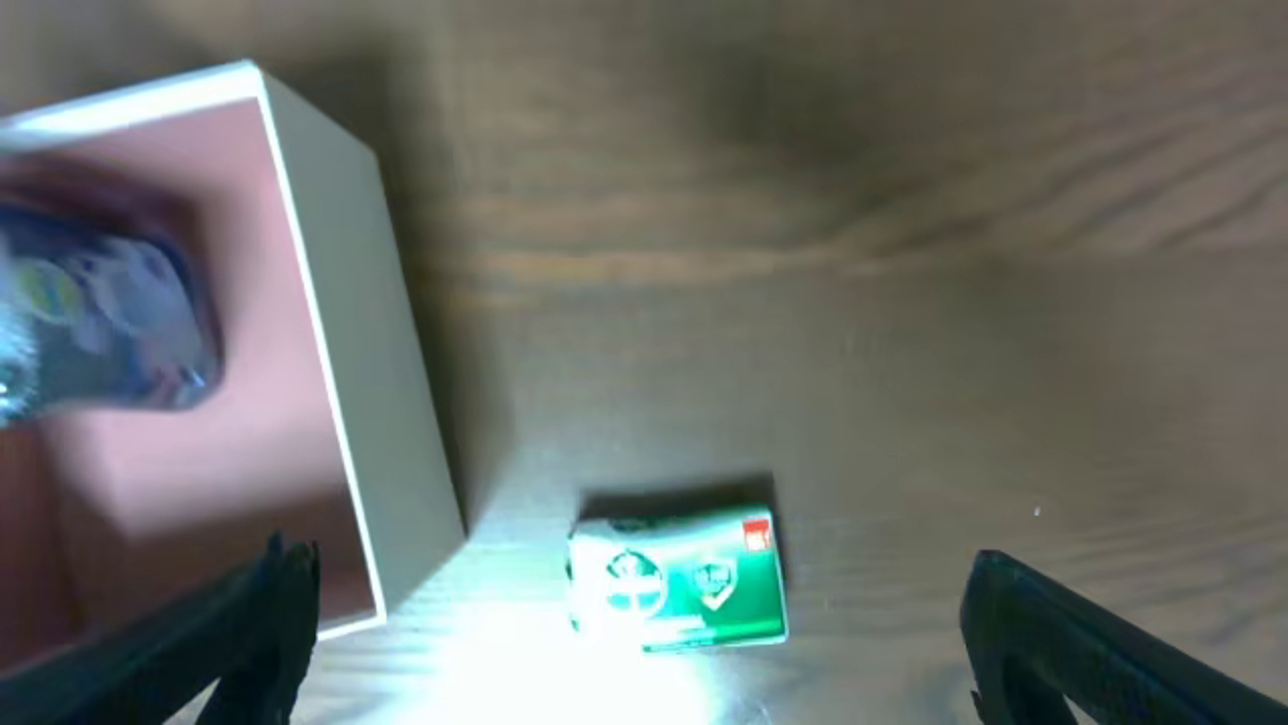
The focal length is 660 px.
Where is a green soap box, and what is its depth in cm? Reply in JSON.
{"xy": [677, 576], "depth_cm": 26.9}
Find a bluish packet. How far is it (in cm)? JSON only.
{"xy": [109, 343], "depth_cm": 24.4}
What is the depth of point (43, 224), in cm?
23.6
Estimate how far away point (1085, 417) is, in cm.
29.3
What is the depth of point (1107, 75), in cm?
29.4
